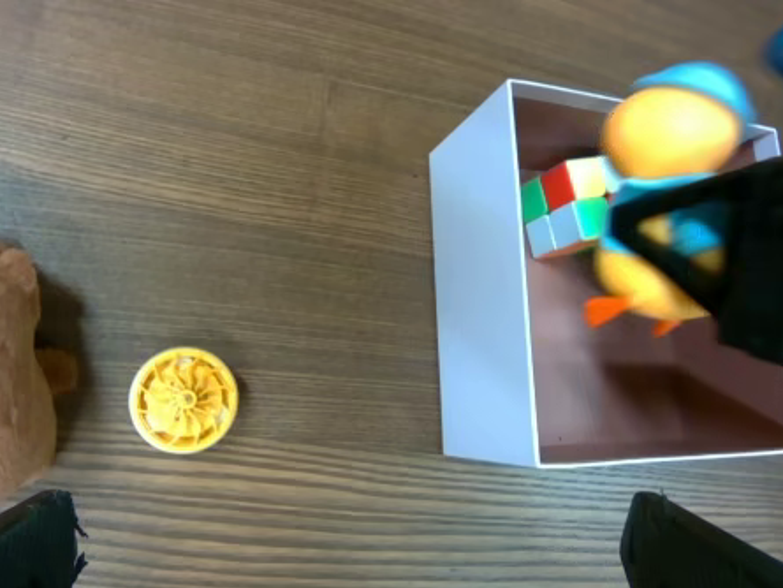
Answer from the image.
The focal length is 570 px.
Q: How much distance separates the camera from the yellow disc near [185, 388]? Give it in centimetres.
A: Looks like 27.4 centimeters.
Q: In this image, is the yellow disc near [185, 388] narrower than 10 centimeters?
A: yes
